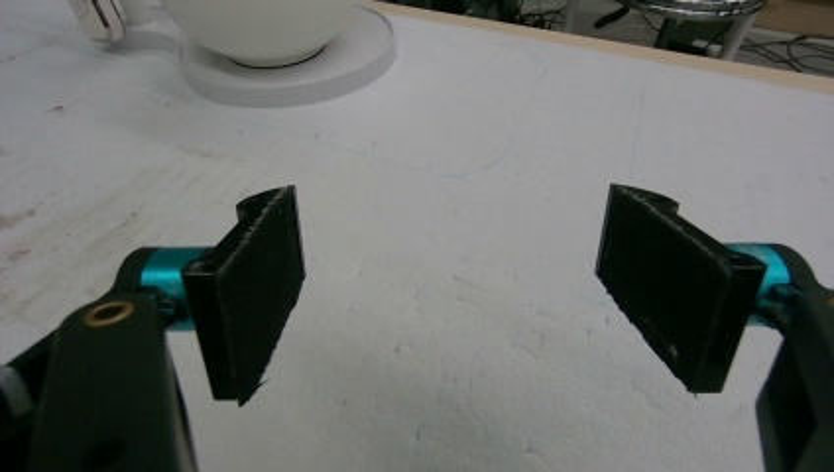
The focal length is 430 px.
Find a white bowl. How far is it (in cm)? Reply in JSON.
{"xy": [268, 34], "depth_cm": 26.7}
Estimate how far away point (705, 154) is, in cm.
24.9
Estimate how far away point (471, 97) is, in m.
0.296
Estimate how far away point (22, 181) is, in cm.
23.9
